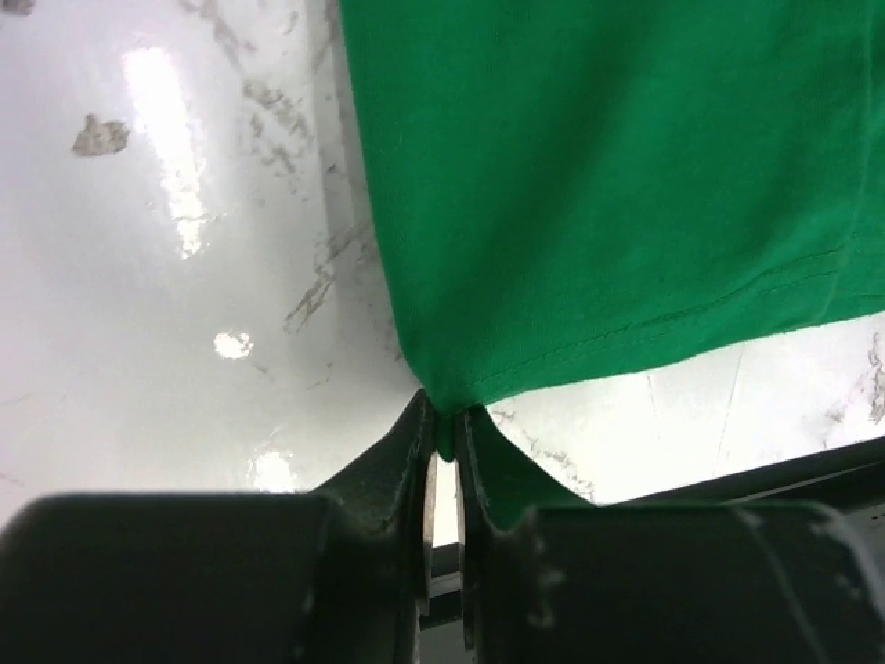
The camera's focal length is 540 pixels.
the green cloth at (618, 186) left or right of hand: right
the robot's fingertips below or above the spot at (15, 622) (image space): above
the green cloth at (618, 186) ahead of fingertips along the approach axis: 30 mm
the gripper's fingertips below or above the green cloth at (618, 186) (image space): below
